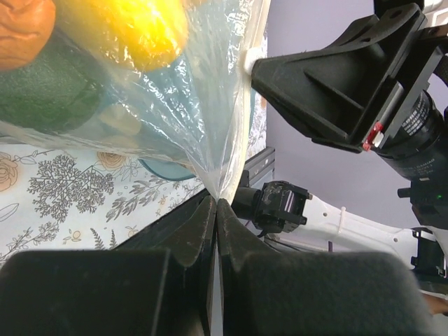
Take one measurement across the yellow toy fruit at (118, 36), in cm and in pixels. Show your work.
Real size ≈ 6.6 cm
Edge pixels: (68, 36), (187, 36)
Apparent size = 187 - 68 = 119 px
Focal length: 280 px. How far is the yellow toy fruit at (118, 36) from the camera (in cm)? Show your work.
Depth = focal length · real size / apparent size = 280 · 6.6 / 119 = 15.5 cm
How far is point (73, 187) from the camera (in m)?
0.253
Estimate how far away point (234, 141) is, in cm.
15.9
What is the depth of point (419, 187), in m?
0.253
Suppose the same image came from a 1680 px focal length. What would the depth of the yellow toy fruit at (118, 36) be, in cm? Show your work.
Depth = focal length · real size / apparent size = 1680 · 6.6 / 119 = 93.2 cm
